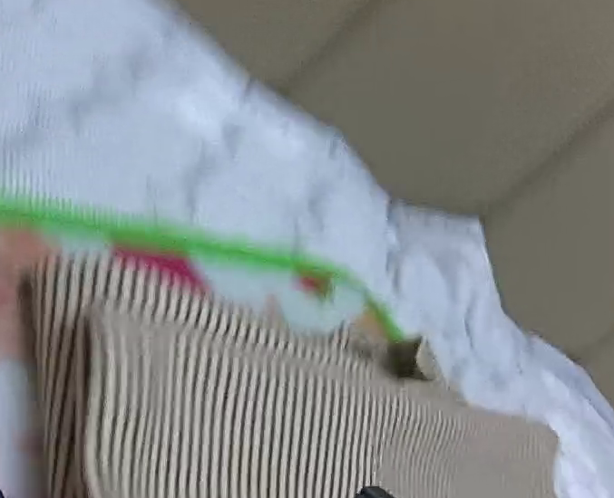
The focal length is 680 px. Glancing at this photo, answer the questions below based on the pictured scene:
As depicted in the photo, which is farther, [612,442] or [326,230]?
[612,442]

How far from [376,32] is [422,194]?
12.8cm

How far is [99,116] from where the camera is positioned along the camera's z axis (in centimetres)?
31.5

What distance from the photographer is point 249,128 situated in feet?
1.373

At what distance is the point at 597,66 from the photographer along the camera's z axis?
18.29 inches

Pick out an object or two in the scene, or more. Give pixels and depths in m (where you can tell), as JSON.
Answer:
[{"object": "beige padded headboard", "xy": [491, 5], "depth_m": 0.447}, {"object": "beige striped garment", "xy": [248, 459]}]

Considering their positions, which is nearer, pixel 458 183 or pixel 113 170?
pixel 113 170

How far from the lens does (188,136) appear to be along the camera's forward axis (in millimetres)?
361

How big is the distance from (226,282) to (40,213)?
85 mm

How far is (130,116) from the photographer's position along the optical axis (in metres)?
0.334

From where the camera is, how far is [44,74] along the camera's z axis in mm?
304

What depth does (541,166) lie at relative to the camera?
50.4cm

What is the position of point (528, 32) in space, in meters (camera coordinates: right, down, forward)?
(0.162, -0.156, 0.454)

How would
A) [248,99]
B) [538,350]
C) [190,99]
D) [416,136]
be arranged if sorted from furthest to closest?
1. [538,350]
2. [416,136]
3. [248,99]
4. [190,99]

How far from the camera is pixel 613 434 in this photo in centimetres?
60.9

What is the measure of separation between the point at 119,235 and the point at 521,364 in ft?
1.124

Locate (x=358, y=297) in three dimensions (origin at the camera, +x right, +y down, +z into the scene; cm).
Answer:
(2.7, 2.5, 35.8)

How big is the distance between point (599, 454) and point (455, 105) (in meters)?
0.320
